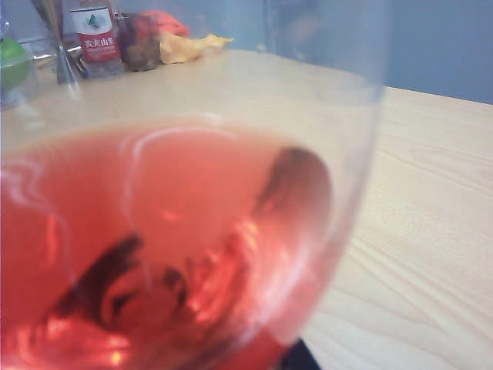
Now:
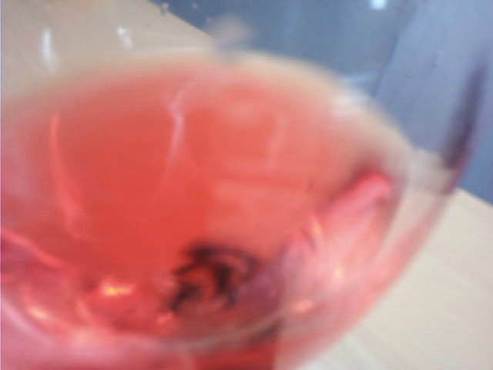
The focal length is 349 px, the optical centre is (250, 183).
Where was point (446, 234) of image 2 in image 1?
out of view
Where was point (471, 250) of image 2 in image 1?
out of view
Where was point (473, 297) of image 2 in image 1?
out of view
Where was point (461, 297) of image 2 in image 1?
out of view
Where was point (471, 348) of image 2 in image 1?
out of view
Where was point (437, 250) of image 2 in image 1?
out of view
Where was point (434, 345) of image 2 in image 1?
out of view
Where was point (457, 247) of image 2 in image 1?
out of view
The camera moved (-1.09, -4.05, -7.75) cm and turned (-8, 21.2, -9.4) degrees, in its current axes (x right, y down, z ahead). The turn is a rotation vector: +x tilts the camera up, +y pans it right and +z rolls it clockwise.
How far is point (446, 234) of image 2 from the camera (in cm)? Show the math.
In image 1: out of view, so can't triangulate
Depth ≈ 42.0 cm
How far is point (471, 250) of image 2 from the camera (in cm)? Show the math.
In image 1: out of view, so can't triangulate
Depth ≈ 40.8 cm
